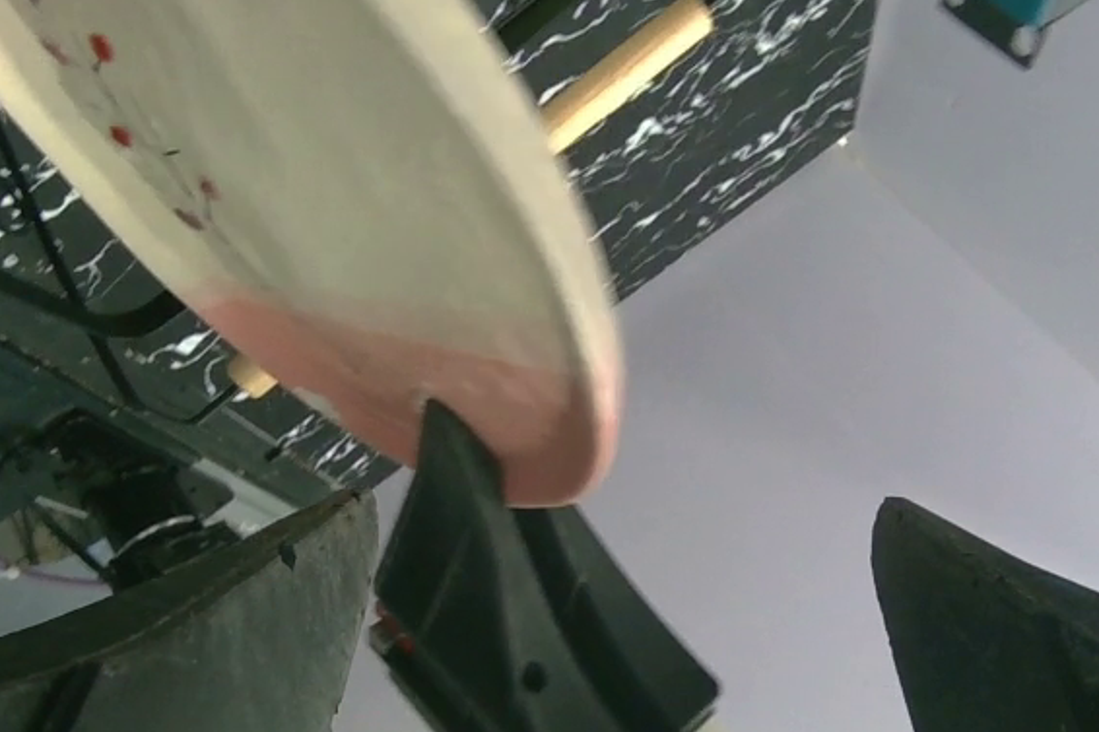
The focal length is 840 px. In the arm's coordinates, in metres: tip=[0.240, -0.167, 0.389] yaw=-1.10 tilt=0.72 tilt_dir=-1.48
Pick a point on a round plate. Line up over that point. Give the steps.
Round plate: at (268, 98)
Spot straight below the gripper: (436, 295)
Error right in the image ≈ -0.006 m
Error up in the image ≈ 0.026 m
Image right, in the arm's axes = (cos(yaw), sin(yaw)) = (cos(-1.10), sin(-1.10)) = (0.454, -0.891)
Image up, in the arm's axes = (-sin(yaw), cos(yaw)) = (0.891, 0.454)
Move = error right × image right + error up × image up = -0.006 × (0.454, -0.891) + 0.026 × (0.891, 0.454) = (0.020, 0.017) m
Goal = tip + move = (0.240, -0.167) + (0.020, 0.017) = (0.260, -0.150) m
Distance to move = √(0.020² + 0.017²) = 0.026 m
Lined up before the move (within 0.02 m)? 0.026 ≥ 0.02, so no
